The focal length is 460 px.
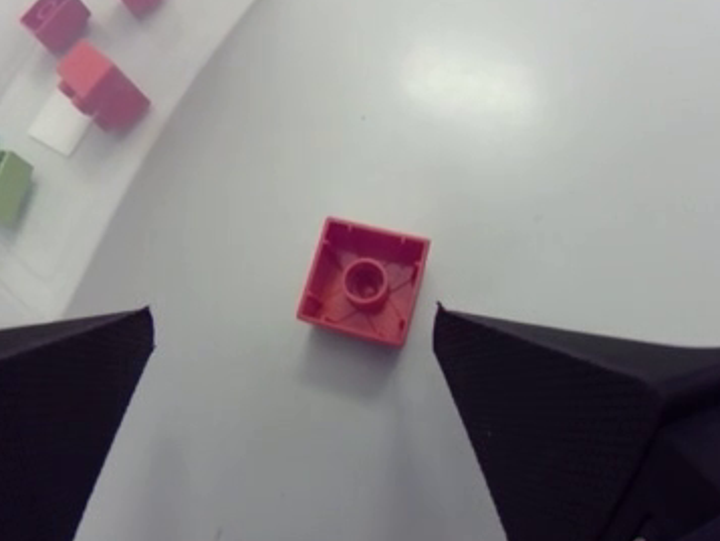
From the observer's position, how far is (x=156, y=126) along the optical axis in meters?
0.174

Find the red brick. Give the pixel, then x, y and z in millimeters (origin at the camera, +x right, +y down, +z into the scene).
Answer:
(364, 279), at (1, 3, 136)

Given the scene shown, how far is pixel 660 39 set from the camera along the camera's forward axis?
16.2cm

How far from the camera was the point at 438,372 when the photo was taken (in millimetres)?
144

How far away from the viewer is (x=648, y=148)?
15.2cm

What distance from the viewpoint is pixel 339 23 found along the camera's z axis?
177 mm

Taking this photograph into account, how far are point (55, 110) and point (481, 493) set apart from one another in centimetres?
25.0

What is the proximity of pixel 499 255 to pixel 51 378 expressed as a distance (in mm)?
133

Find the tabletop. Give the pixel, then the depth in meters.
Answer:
[614,95], 0.158 meters

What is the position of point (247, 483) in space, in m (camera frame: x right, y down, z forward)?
(-0.035, 0.074, 0.141)

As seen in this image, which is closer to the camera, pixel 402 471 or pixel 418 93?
pixel 402 471

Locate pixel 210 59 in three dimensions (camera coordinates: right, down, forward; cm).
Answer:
(-6.5, -9.3, 17.9)

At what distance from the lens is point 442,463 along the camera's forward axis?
0.138m

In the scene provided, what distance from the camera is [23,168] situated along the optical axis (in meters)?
0.165

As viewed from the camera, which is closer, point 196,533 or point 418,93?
point 196,533

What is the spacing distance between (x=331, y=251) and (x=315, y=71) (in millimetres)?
83

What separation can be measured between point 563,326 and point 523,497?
0.082 metres

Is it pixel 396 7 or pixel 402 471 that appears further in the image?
pixel 396 7

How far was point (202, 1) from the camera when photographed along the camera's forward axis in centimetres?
18.6
